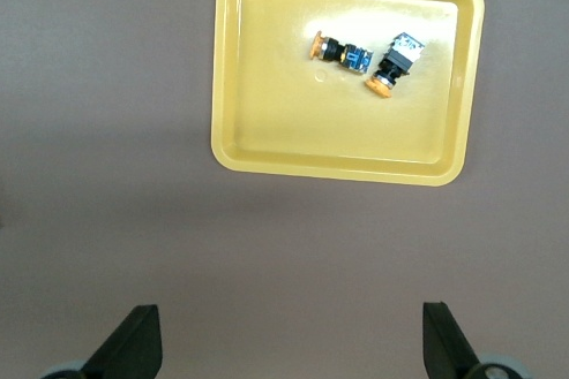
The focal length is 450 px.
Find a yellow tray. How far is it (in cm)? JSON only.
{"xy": [297, 136], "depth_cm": 60.9}
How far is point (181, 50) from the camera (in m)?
0.591
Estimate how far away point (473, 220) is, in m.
0.621
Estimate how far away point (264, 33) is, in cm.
58.6
